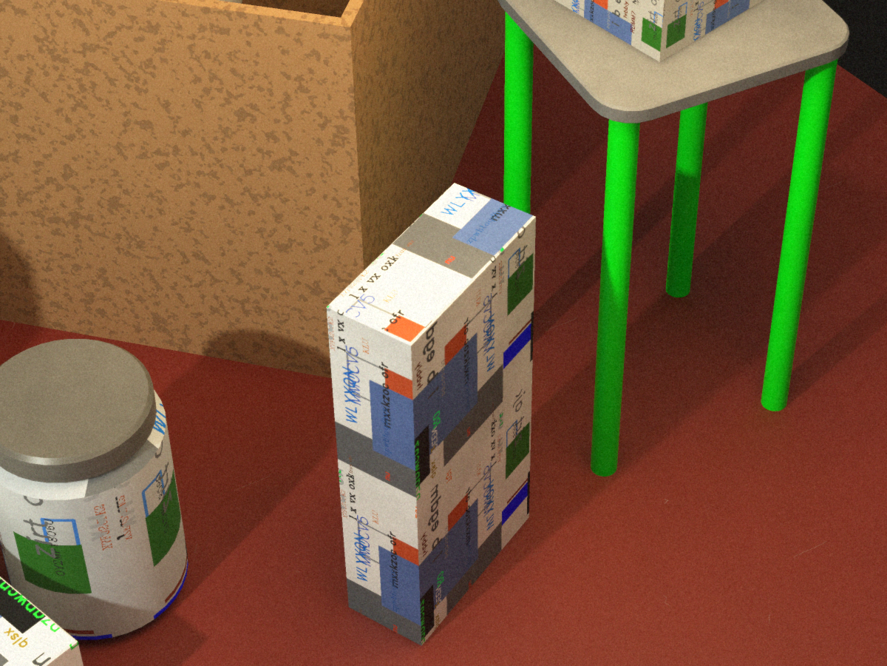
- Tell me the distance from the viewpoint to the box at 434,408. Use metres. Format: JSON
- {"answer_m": 0.817}
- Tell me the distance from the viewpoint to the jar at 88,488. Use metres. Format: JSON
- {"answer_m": 0.841}
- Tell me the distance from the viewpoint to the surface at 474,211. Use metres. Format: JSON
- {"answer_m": 0.832}
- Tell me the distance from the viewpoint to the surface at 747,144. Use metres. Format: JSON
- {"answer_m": 1.164}
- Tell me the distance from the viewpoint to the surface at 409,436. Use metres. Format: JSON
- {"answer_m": 0.813}
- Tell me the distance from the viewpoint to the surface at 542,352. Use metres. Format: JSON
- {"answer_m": 1.042}
